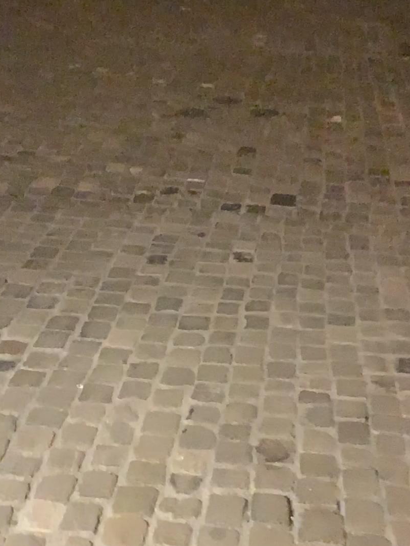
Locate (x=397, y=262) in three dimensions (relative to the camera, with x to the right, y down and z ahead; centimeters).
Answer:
(73, -4, 308)

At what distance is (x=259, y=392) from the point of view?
7.52 ft

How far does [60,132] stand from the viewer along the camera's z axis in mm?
4301

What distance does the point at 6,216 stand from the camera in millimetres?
3380

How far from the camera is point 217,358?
2450 millimetres

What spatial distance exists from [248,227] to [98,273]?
2.34 ft

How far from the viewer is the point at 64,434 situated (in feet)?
6.90

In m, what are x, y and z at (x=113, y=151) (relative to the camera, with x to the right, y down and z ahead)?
(-0.45, -0.60, 4.08)

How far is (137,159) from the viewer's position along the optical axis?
4.00 meters

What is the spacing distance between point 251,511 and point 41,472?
52 centimetres

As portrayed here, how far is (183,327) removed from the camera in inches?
103

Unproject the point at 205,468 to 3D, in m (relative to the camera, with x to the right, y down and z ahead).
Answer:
(0.00, 0.48, 2.00)

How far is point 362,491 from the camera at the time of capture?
193 centimetres

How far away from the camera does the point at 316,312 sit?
107 inches
